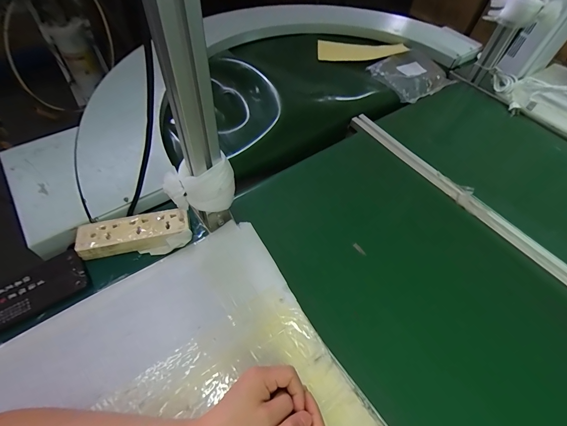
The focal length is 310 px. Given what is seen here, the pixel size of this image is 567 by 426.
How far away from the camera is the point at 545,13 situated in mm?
729

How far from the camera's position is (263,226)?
0.620m

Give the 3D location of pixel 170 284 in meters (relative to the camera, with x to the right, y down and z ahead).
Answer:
(-0.171, 0.108, 0.464)

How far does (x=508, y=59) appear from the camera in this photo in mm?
912

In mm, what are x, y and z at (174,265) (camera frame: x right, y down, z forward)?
(-174, 84, 485)

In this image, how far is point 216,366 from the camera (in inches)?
16.25

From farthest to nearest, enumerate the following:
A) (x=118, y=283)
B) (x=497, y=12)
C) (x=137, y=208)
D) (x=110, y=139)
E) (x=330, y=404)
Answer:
(x=497, y=12), (x=110, y=139), (x=137, y=208), (x=118, y=283), (x=330, y=404)

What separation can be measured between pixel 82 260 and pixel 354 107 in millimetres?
669

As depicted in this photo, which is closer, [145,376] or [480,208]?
[145,376]

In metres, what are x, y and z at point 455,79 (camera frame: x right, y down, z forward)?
(0.525, -0.406, 0.931)

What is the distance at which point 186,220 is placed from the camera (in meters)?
0.517

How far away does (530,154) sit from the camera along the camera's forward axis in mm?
824

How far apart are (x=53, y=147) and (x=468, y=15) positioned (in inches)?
85.81

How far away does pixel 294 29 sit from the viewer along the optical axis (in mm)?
1016

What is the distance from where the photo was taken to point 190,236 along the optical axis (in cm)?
51.7

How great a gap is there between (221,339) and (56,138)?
52.4cm

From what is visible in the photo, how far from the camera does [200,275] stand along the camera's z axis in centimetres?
47.6

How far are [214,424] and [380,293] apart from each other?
0.355 meters

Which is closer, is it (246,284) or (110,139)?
(246,284)

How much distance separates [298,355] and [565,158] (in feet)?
2.791

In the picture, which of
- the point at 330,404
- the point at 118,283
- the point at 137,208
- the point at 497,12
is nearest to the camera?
the point at 330,404

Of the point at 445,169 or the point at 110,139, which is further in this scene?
the point at 445,169

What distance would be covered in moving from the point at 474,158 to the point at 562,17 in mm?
403
